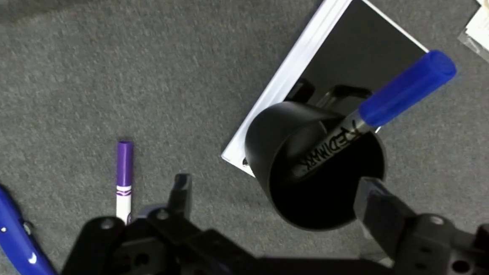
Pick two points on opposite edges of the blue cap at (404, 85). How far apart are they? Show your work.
Actual size ≈ 1.5 cm
Endpoints: (397, 76), (416, 102)
Size in pixels = √((416 − 397)² + (102 − 76)²) = 32 px
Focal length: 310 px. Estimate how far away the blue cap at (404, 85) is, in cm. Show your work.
Distance = focal length × actual size / size in pixels = 310 × 1.5 / 32 = 14.5 cm
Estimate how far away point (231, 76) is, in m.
0.303
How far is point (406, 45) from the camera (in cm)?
29.3
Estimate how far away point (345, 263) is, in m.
0.094
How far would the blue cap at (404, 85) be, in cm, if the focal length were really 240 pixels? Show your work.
Distance = focal length × actual size / size in pixels = 240 × 1.5 / 32 = 11.2 cm
